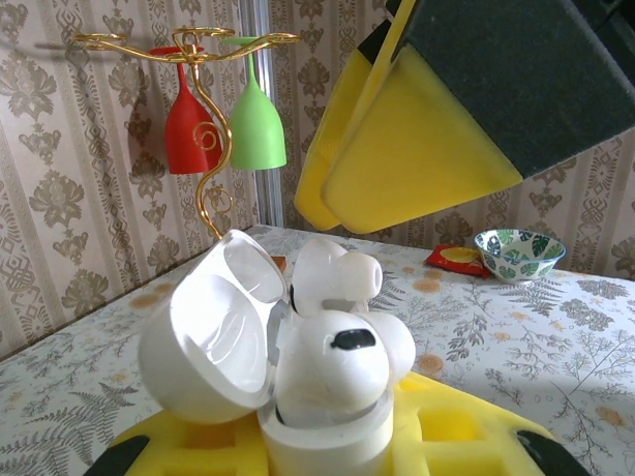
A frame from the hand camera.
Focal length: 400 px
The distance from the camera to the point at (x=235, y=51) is 47.1 centimeters.
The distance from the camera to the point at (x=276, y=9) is 75.9 centimeters.
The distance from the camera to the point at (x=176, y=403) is 5.3 centimeters.
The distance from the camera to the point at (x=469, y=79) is 7.4 centimeters.
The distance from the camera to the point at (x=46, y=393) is 41.2 centimeters.
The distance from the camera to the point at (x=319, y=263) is 9.1 centimeters.
